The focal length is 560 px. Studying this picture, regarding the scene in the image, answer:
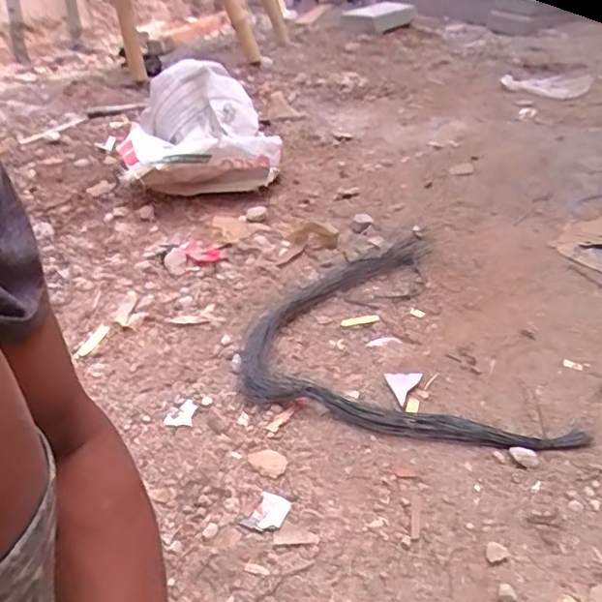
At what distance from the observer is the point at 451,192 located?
1162 mm

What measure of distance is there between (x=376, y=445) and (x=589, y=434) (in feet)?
0.810

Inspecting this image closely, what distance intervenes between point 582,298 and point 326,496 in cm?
50.0

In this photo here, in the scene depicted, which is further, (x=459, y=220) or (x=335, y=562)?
(x=459, y=220)

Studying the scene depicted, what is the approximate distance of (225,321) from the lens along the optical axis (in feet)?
2.768

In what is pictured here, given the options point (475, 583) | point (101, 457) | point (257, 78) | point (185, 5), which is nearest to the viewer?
point (101, 457)

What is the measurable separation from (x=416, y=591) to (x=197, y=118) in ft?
3.545

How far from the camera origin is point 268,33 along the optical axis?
2227mm

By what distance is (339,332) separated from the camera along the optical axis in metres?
0.817

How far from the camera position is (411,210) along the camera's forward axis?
1.081 metres

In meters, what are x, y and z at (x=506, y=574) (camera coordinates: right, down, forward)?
(0.195, 0.259, 0.527)

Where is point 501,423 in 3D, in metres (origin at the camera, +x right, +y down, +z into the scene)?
(0.244, 0.149, 0.675)

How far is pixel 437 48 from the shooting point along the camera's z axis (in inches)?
78.96

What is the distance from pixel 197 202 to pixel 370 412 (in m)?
0.662

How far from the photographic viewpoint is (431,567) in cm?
53.9

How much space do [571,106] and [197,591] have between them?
1070 millimetres

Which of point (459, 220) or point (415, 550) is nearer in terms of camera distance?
point (415, 550)

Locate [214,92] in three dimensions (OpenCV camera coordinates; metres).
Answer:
(-0.196, -0.472, 1.258)

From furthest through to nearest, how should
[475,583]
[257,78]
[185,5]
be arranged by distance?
[185,5] → [257,78] → [475,583]

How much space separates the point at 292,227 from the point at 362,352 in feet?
1.180

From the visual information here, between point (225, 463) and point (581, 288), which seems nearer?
point (225, 463)

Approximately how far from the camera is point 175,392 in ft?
2.388

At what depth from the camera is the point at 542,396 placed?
0.696 metres
